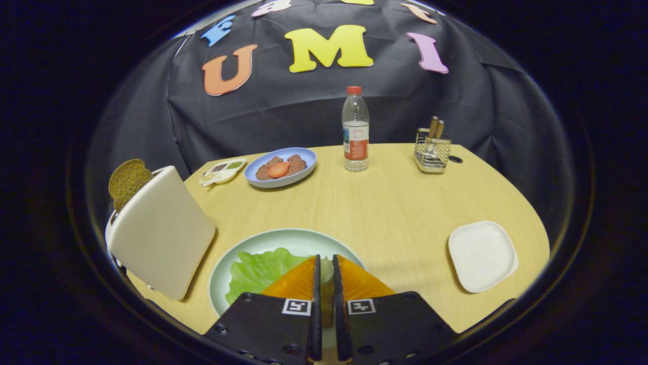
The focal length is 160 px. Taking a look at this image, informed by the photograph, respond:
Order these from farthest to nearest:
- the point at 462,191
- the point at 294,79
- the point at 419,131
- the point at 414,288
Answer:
the point at 294,79, the point at 419,131, the point at 462,191, the point at 414,288

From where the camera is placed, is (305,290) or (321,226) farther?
(321,226)

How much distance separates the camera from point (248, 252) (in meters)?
0.200

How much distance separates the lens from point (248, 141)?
701 mm

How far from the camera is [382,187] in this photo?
0.347m

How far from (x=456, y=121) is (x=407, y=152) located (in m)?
0.469

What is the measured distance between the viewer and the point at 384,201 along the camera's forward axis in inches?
12.03

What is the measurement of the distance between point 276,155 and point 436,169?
1.629 ft

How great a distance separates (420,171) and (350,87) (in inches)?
11.97

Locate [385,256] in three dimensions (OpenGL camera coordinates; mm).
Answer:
(78, -111, -196)

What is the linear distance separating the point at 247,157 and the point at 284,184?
1.166 feet

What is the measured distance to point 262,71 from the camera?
51.2 cm

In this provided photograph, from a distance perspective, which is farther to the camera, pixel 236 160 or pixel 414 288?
pixel 236 160

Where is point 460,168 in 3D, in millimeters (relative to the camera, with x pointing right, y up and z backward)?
(403, 61, -374)

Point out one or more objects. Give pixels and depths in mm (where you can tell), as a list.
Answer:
- light wood table (385, 203): 301 mm
- brown bread slice (126, 180)
- pale green plate (283, 239): 227 mm

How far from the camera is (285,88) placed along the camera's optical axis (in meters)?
0.578

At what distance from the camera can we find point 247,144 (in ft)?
2.322

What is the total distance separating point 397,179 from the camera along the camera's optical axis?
14.49 inches
